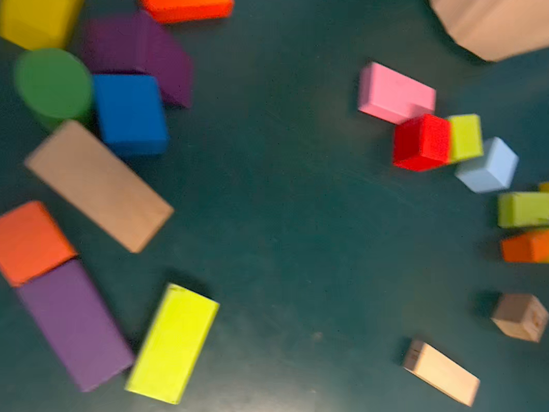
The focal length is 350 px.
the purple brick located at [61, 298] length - 0.060 m
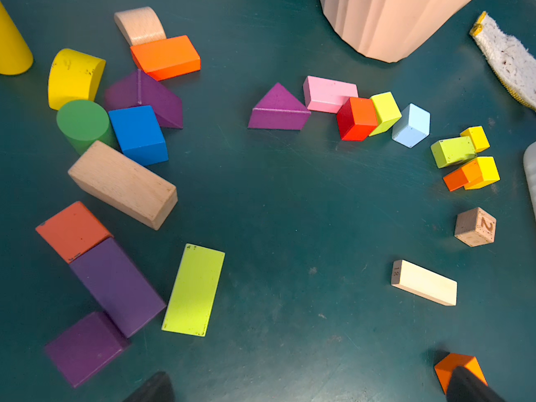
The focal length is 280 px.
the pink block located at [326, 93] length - 0.050 m
